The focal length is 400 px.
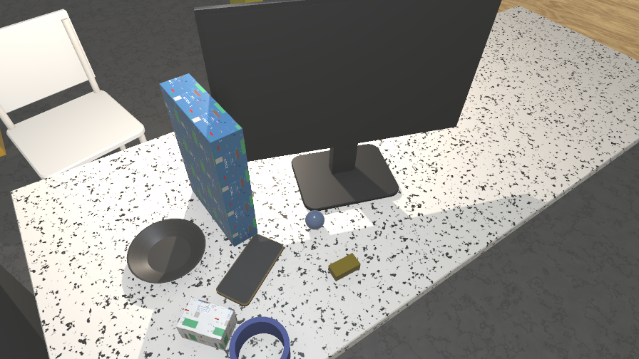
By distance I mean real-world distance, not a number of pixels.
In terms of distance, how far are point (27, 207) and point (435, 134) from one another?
0.953 metres

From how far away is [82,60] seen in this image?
1.793m

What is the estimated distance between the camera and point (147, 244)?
31.11 inches

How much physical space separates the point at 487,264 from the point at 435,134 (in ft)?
3.564

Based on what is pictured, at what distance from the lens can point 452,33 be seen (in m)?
0.723

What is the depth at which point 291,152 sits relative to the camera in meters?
0.832

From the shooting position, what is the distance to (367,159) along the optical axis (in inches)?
38.03

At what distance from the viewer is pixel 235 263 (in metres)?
0.769

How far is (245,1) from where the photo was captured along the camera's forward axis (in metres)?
2.646

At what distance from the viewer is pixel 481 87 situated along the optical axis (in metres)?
1.198

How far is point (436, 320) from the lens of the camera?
1692 millimetres

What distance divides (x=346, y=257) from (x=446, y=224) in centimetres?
23.6

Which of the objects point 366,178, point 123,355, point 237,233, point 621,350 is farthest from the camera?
point 621,350

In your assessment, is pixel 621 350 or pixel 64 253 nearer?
pixel 64 253

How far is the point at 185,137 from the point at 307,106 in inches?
8.87

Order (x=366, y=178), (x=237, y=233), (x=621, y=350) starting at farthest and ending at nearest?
(x=621, y=350) > (x=366, y=178) > (x=237, y=233)

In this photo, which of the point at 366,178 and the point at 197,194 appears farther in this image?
the point at 366,178

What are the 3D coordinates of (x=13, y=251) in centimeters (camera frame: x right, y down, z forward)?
(-140.2, 32.9, 185.7)

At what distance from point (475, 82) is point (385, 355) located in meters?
1.073

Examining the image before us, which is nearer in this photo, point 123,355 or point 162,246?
point 123,355

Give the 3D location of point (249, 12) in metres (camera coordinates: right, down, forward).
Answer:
(-0.103, -0.247, 0.599)

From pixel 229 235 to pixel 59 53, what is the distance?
57.70 inches

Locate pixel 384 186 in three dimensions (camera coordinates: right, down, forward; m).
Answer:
(0.145, 0.015, 0.909)
